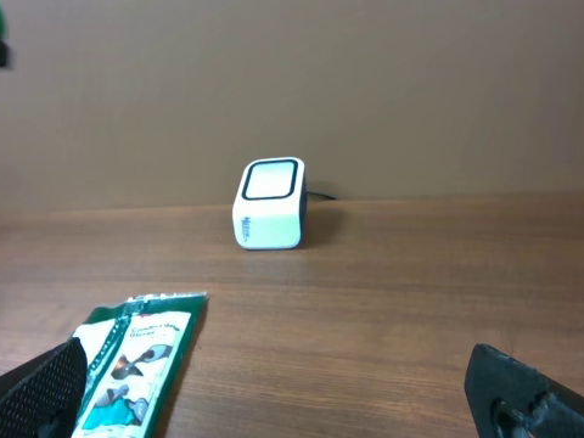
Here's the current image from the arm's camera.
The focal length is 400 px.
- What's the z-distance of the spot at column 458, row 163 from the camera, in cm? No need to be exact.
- 57 cm
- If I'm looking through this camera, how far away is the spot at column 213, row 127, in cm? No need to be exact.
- 63 cm
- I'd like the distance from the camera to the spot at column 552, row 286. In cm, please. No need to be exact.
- 38 cm
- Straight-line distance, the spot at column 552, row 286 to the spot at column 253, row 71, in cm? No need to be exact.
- 45 cm
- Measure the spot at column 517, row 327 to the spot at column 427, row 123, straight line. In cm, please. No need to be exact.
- 31 cm
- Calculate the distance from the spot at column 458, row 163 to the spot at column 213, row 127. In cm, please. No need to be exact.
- 37 cm
